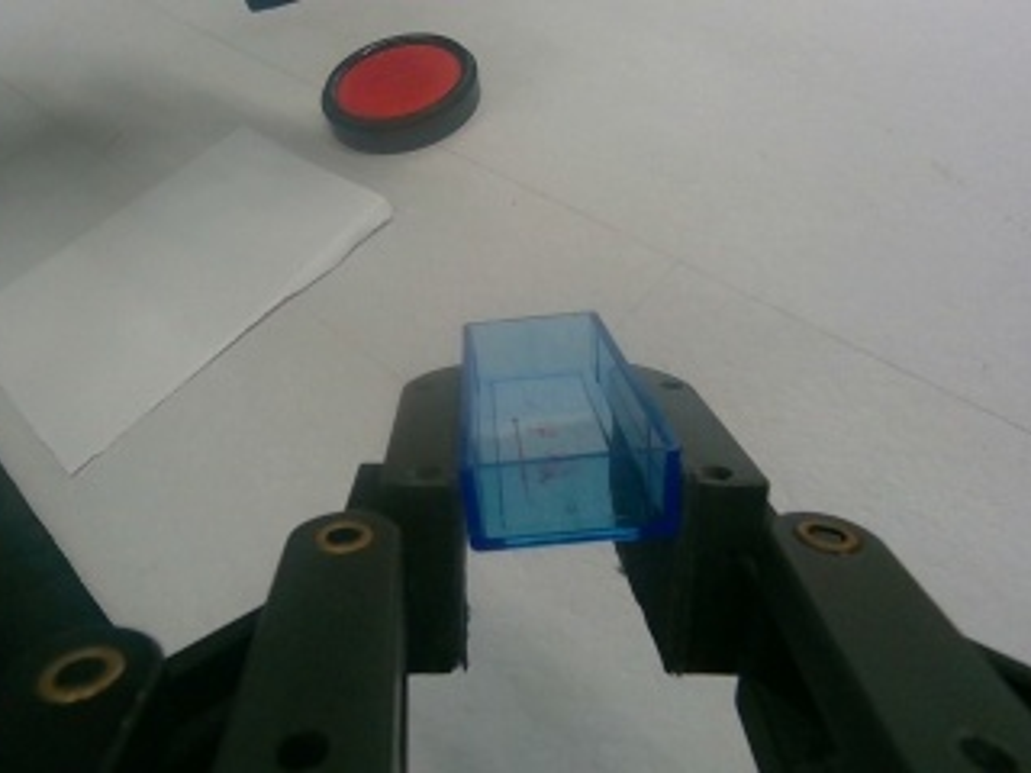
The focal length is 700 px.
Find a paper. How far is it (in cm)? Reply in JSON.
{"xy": [101, 330], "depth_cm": 26.1}
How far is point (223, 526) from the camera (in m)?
0.206
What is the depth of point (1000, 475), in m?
0.176
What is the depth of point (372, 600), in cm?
6.2
